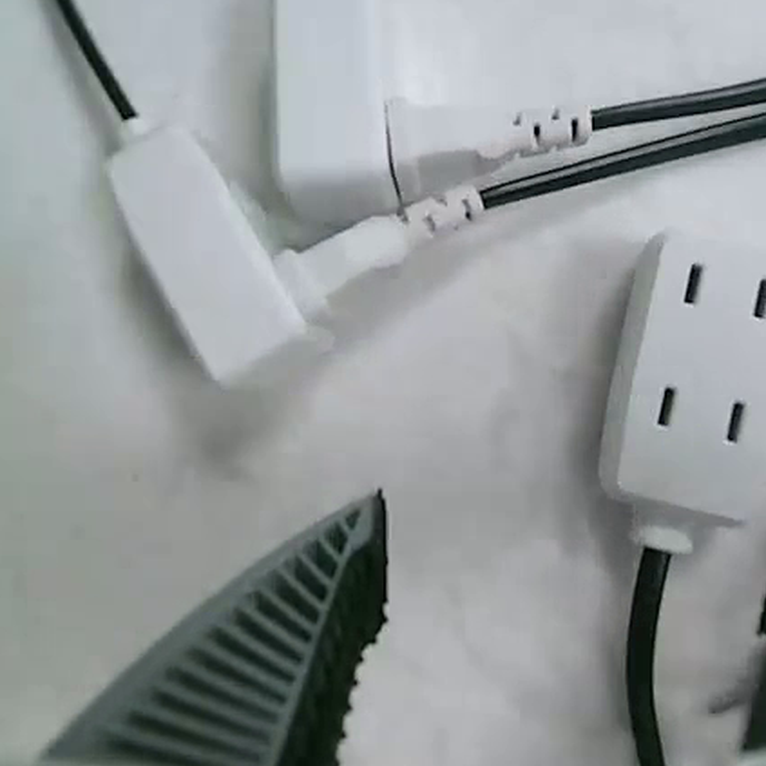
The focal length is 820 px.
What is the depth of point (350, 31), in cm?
14.9
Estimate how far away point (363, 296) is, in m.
0.174
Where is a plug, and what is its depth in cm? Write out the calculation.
Pixel: (705, 355)
Endpoints: (670, 552), (722, 243)
Apparent size = √((722 - 670)² + (552 - 243)²) = 313 px
Actual size ≈ 5.7 cm
Depth = focal length · actual size / apparent size = 820 · 5.7 / 313 = 14.9 cm
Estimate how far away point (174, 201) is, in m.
0.149
